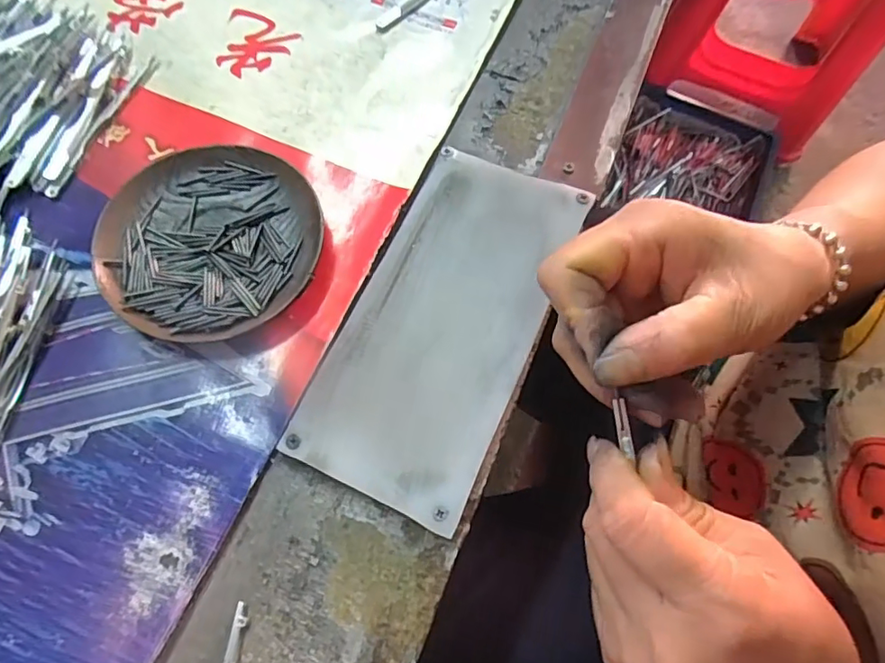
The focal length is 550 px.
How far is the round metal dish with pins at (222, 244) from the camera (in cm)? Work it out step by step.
Opposite edges: (90, 244), (322, 244)
Physical size ~ 12.6 cm
Size in pixels = 322 - 90 = 232 px
Distance from the camera = focal length * physical size / size in pixels = 550 * 12.6 / 232 = 29.9 cm
